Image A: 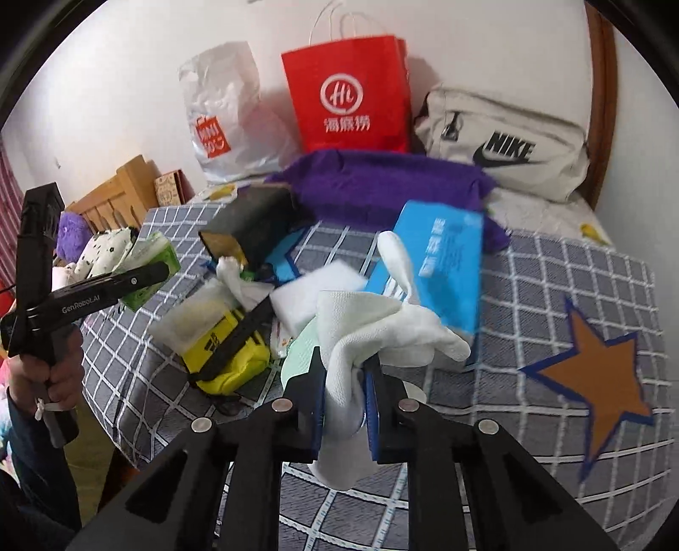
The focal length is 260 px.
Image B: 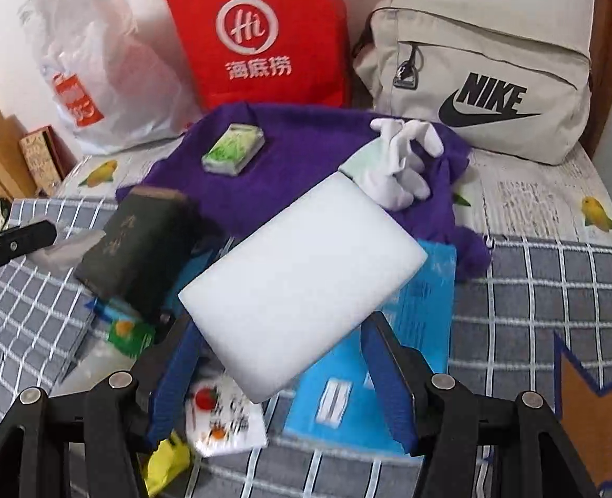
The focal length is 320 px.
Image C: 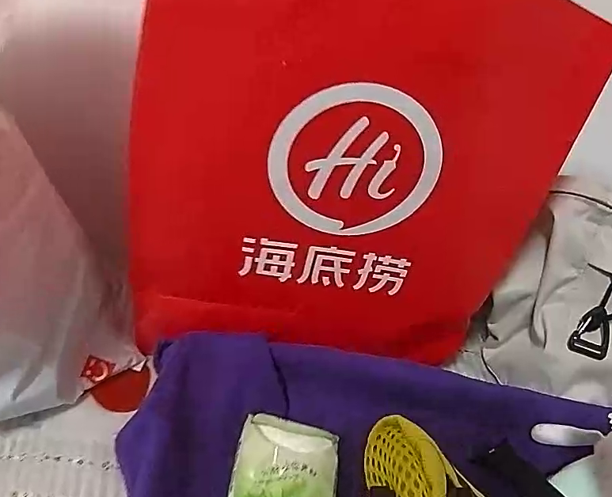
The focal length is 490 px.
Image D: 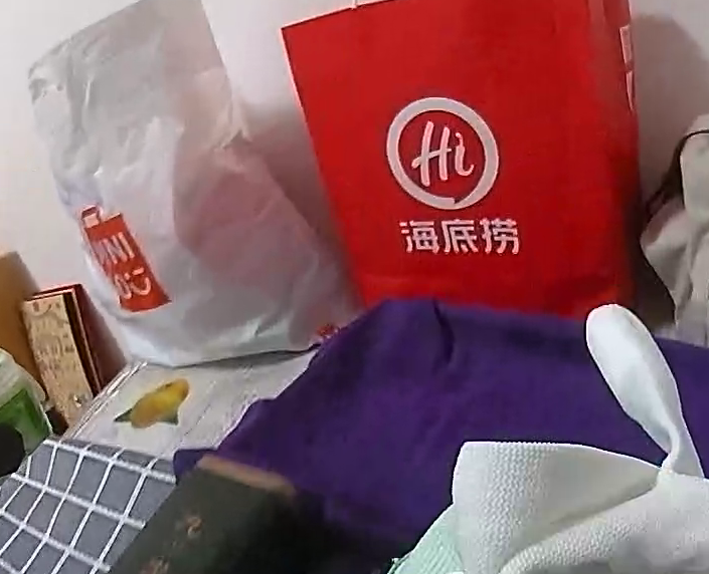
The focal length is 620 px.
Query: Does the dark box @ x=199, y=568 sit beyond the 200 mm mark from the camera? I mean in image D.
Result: Yep.
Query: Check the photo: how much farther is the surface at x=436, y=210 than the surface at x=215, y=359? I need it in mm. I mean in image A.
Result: Roughly 49 mm.
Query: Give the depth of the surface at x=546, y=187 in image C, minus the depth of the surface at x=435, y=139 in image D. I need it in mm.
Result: -178 mm.
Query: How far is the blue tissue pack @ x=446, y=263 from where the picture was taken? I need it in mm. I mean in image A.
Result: Roughly 195 mm.
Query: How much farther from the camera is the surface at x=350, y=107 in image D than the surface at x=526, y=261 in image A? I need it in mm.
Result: 198 mm.
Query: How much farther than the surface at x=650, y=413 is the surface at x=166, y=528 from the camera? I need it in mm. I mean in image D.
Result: Roughly 191 mm.
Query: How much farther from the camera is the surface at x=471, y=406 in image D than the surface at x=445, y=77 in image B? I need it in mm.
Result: 83 mm.
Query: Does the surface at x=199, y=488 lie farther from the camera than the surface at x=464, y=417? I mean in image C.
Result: Nope.
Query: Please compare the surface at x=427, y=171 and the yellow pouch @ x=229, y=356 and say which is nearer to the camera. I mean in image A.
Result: The yellow pouch @ x=229, y=356.
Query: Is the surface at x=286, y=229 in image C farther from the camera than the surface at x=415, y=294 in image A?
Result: Yep.
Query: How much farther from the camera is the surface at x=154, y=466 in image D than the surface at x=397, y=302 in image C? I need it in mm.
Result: 147 mm.
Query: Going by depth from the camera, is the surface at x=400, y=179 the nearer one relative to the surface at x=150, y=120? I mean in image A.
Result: Yep.
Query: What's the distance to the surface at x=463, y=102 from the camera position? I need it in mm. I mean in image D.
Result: Roughly 402 mm.
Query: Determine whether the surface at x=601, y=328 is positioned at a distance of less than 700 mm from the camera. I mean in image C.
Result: Yep.
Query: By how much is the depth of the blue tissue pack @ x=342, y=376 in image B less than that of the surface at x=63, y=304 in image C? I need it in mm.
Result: 71 mm.
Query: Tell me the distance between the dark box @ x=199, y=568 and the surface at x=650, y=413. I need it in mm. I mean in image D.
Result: Roughly 240 mm.
